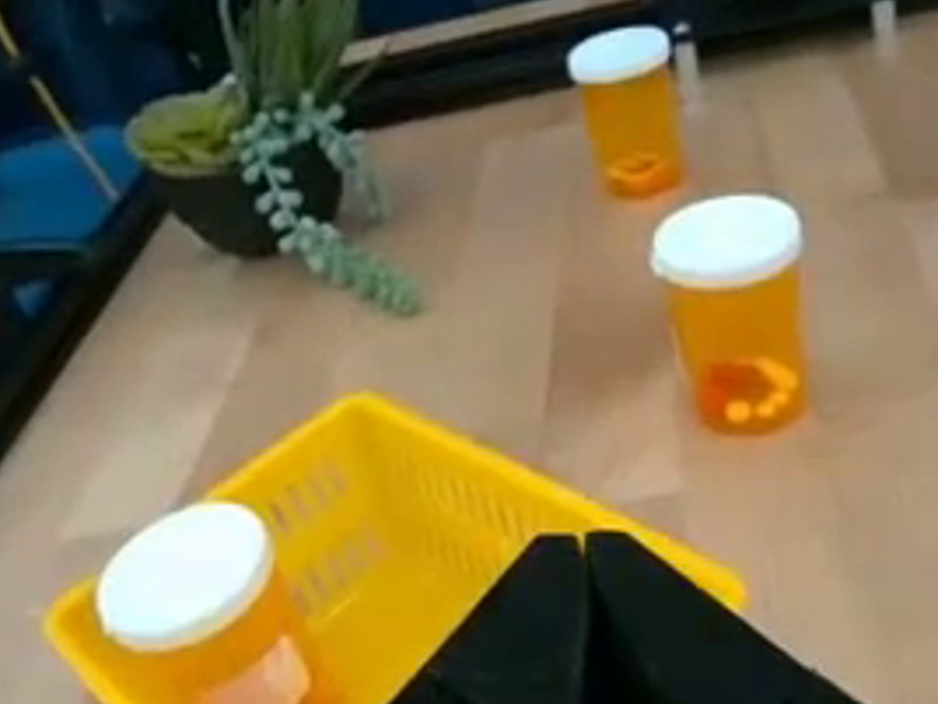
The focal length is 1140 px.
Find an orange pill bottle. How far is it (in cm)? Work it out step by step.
Pixel: (197, 604)
Endpoints: (147, 673), (299, 620)
Apparent size = √((299 - 147)² + (673 - 620)²) = 161 px
Physical size ≈ 3.8 cm
Distance from the camera = focal length · physical size / apparent size = 1140 · 3.8 / 161 = 26.9 cm
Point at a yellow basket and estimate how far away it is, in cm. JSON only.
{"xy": [397, 506], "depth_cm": 35.4}
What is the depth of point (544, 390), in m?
0.422
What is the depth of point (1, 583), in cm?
41.2
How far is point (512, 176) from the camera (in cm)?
58.0
